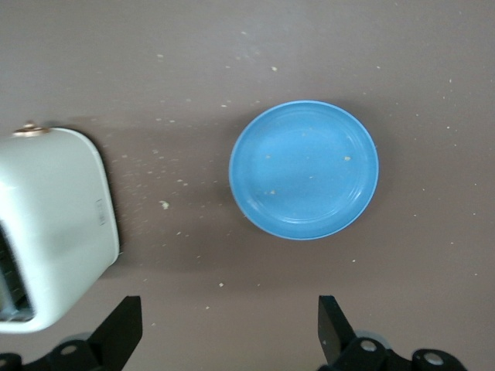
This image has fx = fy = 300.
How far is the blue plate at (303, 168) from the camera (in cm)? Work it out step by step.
Physical span ≈ 19.8 cm
Edges: (229, 170), (377, 170)
Apparent span = 377 - 229 = 148 px
Depth = focal length × physical span / apparent span = 300 × 19.8 / 148 = 40.1 cm
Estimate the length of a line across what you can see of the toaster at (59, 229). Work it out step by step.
Physical span ≈ 24.5 cm
Edges: (59, 128), (59, 318)
Apparent span = 318 - 128 = 190 px
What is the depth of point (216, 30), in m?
0.371
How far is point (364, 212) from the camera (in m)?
0.444
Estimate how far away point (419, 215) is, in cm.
43.9
